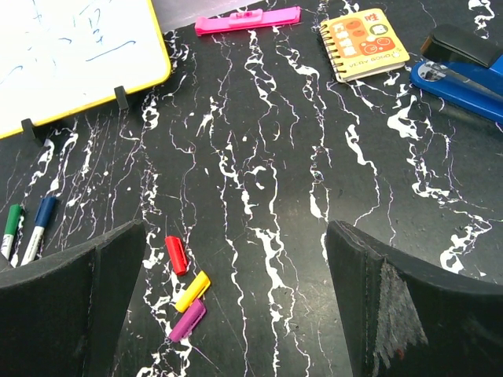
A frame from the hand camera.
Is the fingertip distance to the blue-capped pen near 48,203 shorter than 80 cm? yes
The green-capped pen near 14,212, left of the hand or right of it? left
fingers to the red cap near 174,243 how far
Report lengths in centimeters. 18.9
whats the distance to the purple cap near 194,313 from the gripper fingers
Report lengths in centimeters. 17.0
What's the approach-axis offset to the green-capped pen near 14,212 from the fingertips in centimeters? 15.6
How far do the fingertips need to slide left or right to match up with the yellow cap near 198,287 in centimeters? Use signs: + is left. 4.2
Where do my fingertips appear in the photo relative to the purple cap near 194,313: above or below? above
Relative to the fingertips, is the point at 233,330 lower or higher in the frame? lower
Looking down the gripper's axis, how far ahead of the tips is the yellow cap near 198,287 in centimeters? 3.5
